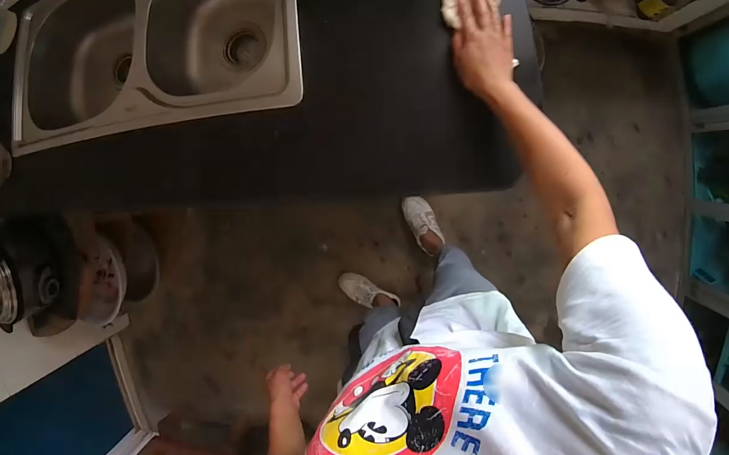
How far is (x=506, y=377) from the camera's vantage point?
229 millimetres

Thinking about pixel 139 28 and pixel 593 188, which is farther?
pixel 139 28

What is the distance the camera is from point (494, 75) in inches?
17.09

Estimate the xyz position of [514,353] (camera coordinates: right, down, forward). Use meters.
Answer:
(0.112, 0.095, 0.252)

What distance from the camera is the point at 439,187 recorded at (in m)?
0.71

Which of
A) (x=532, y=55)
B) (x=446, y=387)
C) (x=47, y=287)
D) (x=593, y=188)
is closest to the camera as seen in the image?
(x=446, y=387)

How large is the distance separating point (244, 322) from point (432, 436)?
131.3cm

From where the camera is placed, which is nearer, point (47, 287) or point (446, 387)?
point (446, 387)

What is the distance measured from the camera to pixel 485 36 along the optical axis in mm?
444

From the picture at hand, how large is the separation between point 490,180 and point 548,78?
94.8cm

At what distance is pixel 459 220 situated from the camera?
4.320ft

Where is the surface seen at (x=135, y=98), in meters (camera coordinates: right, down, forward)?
(-0.398, -0.219, 0.535)

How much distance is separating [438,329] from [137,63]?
661 mm

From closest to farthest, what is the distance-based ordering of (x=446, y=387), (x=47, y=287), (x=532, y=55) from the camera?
1. (x=446, y=387)
2. (x=532, y=55)
3. (x=47, y=287)

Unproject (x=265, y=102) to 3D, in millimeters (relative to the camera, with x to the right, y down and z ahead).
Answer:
(-146, -185, 522)

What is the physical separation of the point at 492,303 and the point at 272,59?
495mm

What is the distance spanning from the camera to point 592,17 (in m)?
1.07

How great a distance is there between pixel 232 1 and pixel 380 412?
2.551 feet

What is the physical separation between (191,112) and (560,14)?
1297 mm

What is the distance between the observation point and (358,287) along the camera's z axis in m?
1.33

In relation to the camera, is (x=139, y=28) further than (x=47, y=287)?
No

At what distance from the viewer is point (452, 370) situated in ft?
0.86

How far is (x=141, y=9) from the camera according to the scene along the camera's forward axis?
51.1 centimetres
